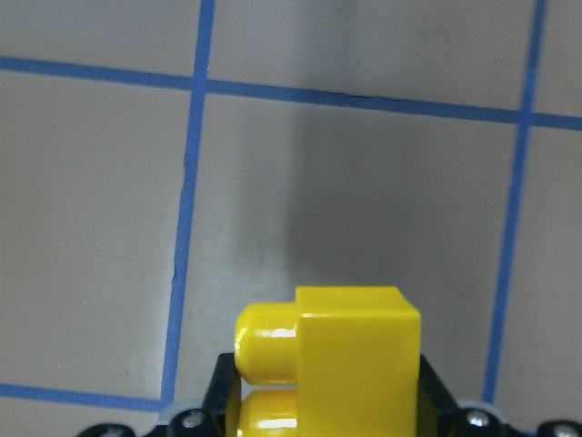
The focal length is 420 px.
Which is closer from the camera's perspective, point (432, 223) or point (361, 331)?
point (361, 331)

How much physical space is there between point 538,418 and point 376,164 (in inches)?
9.00

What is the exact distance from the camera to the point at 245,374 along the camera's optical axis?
0.445 feet

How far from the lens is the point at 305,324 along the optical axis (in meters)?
0.13

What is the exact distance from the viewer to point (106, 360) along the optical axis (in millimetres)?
311

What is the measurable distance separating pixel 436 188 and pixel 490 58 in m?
0.10

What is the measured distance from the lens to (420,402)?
13.4cm

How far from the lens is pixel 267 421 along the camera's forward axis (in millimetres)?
135

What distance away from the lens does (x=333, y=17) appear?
0.998 feet

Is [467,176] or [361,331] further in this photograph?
[467,176]

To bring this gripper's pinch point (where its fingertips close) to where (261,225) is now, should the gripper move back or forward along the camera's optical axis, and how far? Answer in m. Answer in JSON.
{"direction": "forward", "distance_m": 0.149}

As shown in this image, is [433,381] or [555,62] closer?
[433,381]

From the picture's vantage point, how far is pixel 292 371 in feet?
0.43

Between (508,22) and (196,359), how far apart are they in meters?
0.34

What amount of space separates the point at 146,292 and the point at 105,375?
0.07 meters

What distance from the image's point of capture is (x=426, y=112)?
307mm

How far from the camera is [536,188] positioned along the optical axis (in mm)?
311

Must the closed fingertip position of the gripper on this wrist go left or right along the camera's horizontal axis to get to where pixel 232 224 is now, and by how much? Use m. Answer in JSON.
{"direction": "left", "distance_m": 0.057}

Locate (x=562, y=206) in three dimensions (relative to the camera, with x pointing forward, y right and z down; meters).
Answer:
(0.312, 0.199, -0.010)

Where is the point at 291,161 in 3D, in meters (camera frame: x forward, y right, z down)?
(0.308, -0.001, -0.043)

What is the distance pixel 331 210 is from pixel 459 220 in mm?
95

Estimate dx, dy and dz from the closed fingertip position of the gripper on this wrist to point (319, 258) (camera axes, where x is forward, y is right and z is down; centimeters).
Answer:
(15.0, 0.7, -3.0)

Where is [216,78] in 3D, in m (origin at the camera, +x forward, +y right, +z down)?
(0.305, -0.055, -0.102)

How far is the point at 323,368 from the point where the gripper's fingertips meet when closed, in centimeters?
3.5

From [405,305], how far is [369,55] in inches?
8.92
